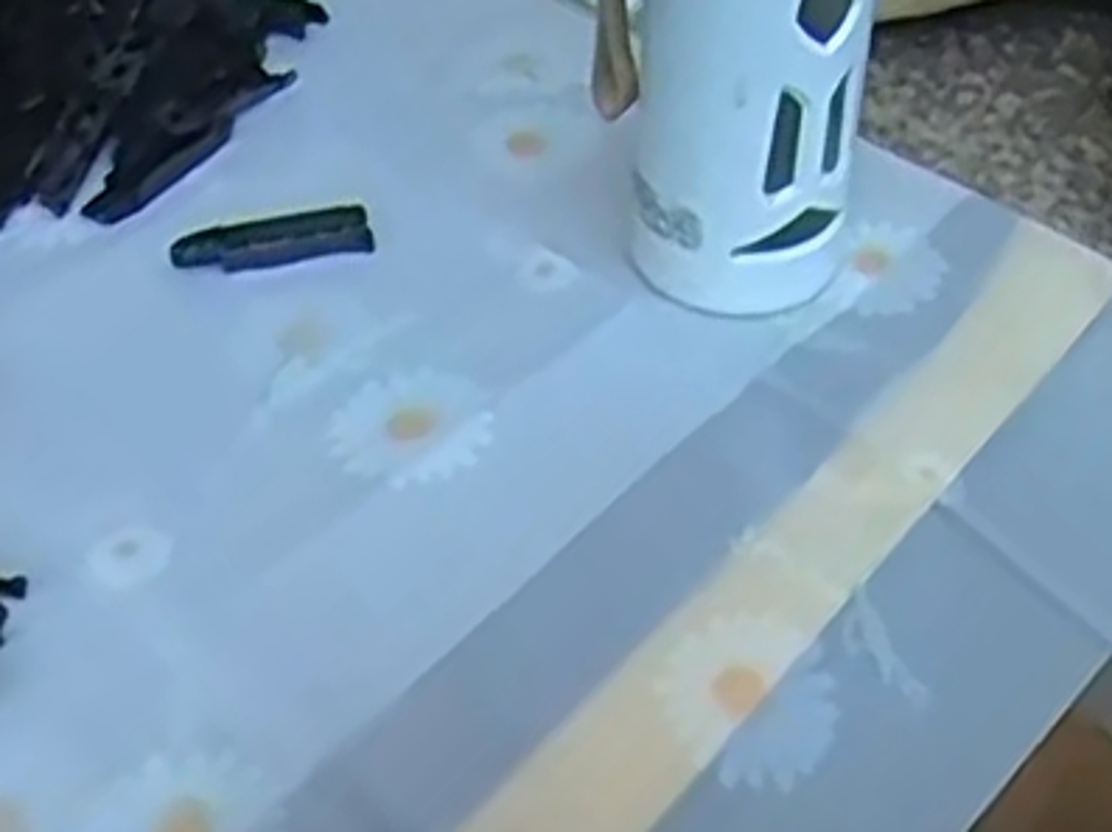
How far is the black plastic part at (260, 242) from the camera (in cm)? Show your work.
Edges: (170, 261), (371, 228)
Real size ≈ 6.9 cm
Size in pixels = √((371 − 170)² + (261 − 228)²) = 204 px
Focal length ≈ 1660 px
Depth = focal length × real size / size in pixels = 1660 × 6.9 / 204 = 56.1 cm
